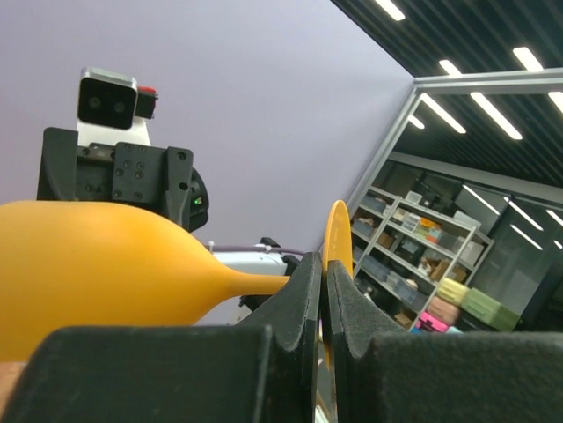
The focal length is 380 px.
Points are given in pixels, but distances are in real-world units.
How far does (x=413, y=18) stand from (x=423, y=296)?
3.039m

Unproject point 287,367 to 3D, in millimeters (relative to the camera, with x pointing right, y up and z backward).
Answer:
(1, -19, -46)

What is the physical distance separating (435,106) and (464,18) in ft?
5.410

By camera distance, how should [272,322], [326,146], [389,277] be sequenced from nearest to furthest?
[272,322] < [326,146] < [389,277]

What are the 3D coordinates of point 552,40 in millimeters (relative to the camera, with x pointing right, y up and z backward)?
(1663, 1051, -2152)

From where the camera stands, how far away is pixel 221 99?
79.4 cm

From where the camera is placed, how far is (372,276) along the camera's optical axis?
5.151 metres

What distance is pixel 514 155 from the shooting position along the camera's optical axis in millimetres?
3940

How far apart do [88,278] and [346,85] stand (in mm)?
799

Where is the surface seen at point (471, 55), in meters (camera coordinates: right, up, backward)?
(1.472, 1.203, -2.786)

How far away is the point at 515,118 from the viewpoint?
3262 millimetres

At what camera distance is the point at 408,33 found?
3055 millimetres

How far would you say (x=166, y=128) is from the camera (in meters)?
0.780

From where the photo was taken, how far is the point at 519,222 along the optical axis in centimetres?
435.2

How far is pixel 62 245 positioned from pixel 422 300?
4.684 metres

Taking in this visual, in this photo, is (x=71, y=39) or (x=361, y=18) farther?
(x=361, y=18)

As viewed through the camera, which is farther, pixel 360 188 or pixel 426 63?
pixel 426 63

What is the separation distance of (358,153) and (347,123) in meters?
0.080

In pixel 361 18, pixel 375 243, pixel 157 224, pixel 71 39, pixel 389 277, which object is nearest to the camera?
pixel 157 224

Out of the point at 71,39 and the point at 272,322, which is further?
the point at 71,39

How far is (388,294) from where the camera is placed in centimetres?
487.3

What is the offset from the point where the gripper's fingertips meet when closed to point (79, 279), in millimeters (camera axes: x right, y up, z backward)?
(-99, -8, -18)

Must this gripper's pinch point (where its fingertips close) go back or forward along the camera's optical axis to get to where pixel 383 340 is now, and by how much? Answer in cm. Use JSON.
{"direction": "back", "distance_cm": 11.5}

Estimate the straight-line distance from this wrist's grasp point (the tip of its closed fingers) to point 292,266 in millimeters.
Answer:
390

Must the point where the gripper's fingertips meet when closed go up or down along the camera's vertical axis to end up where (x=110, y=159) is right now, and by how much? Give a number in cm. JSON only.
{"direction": "up", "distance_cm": 6.2}

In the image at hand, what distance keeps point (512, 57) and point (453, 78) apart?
227.9cm

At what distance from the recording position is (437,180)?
17.754ft
